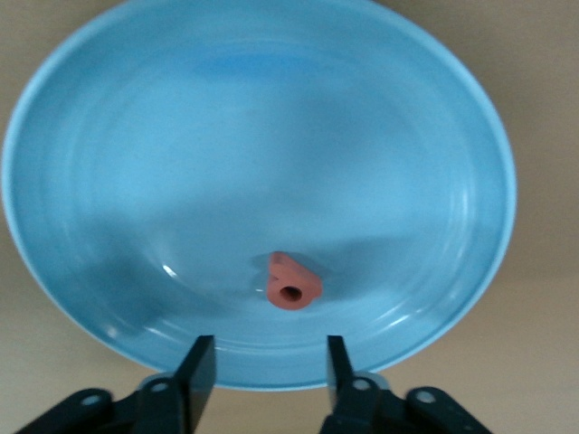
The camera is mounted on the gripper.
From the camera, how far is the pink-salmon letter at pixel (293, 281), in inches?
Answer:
Around 6.7 in
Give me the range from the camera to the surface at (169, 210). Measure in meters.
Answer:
Around 0.149 m
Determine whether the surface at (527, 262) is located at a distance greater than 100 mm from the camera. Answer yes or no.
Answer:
Yes
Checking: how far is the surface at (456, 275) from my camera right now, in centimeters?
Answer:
Around 16.1 cm
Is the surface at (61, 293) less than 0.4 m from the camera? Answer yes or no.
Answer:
Yes
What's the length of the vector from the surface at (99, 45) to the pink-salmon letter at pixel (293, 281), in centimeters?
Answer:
Around 12.0 cm
